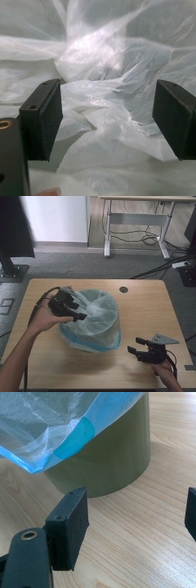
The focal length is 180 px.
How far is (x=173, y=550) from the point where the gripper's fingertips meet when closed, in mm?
78

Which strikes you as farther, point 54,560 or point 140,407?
point 140,407

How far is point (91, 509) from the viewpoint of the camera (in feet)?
0.73

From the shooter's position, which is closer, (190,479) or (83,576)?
(83,576)

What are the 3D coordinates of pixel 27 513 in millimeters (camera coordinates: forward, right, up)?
(259, -96, -32)

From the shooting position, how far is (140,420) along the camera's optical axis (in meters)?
0.20

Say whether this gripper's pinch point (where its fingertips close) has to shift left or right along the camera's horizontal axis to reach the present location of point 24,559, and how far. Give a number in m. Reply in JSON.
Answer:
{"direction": "left", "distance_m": 0.046}

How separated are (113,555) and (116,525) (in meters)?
0.03

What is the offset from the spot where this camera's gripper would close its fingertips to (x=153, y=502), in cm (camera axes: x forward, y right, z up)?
(8.9, 4.0, -0.8)

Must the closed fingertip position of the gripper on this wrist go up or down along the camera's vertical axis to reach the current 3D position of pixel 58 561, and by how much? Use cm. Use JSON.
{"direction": "down", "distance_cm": 2.2}

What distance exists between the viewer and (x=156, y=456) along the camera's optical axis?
262mm

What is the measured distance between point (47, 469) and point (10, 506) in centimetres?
10.0

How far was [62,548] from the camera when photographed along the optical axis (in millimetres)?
72

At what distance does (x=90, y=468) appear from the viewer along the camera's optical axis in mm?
205

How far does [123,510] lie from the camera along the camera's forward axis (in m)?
0.21

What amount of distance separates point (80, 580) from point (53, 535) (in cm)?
11.2

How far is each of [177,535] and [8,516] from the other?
0.743 ft

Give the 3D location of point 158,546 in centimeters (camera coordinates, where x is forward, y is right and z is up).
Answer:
(16.0, 5.7, -5.3)

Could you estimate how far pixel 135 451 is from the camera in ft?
0.70

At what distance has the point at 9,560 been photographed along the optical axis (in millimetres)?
57

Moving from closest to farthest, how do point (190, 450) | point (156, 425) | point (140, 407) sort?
point (140, 407) < point (190, 450) < point (156, 425)

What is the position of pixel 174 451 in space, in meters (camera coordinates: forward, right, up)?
(0.257, 0.116, 0.059)

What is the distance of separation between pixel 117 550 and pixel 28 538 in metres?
0.12

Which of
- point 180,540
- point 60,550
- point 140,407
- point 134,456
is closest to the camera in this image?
point 60,550

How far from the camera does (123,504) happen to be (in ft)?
0.69
